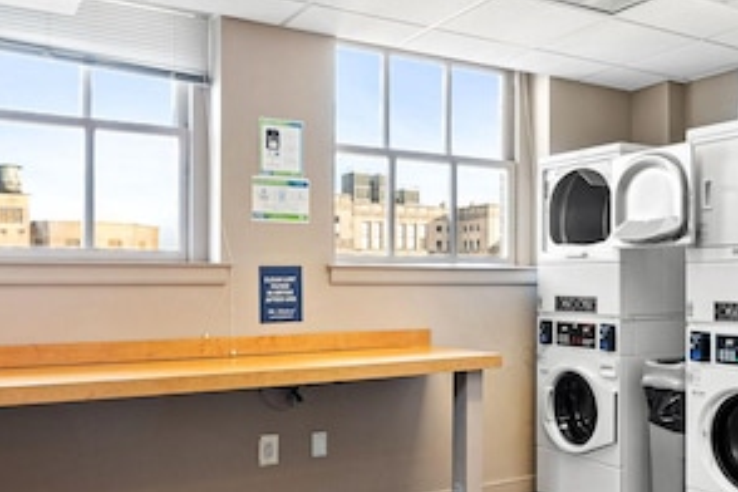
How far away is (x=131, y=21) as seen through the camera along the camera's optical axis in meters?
4.14

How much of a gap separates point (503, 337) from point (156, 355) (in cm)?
195

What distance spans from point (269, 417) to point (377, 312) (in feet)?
2.55

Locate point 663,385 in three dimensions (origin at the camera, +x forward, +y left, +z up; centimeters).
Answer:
(397, -147, -70)

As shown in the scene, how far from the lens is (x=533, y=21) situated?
4.03 meters

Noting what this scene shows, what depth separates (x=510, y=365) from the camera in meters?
4.97

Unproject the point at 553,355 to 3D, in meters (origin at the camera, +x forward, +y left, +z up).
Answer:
(4.67, -1.06, -0.63)

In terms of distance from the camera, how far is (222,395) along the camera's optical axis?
4.16m

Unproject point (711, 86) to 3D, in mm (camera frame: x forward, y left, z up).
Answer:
(4904, -2104, 987)

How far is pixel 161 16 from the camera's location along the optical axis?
4200 mm

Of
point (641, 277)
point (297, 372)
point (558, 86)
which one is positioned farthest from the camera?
point (558, 86)

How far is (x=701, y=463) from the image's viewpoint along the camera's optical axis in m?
3.70

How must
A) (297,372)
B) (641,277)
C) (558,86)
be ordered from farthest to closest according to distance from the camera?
(558,86)
(641,277)
(297,372)

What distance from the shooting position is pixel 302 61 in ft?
14.5

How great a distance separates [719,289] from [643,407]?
0.90m

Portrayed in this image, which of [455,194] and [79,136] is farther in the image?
[455,194]

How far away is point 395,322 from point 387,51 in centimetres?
151

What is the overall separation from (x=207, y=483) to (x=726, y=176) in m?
2.82

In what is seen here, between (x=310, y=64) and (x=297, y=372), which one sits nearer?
(x=297, y=372)

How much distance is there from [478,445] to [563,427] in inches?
33.1

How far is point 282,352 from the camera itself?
4.31m

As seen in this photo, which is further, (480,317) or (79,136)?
(480,317)

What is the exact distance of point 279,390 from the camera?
4283 millimetres
